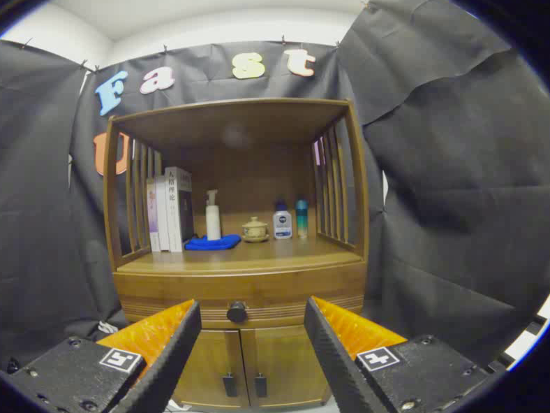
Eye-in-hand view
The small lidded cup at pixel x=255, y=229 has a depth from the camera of 68.2 cm.
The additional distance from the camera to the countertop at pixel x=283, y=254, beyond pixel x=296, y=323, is 13.4 cm.
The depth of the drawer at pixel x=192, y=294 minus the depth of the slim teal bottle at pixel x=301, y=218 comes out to -35.7 cm.
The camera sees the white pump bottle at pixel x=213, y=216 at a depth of 69.6 cm.
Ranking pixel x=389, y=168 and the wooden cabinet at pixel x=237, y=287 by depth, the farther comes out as pixel x=389, y=168.
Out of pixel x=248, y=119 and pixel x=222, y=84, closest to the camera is pixel x=248, y=119.
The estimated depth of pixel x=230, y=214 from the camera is 74.3 cm.
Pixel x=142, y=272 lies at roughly 38.1 cm from the camera.
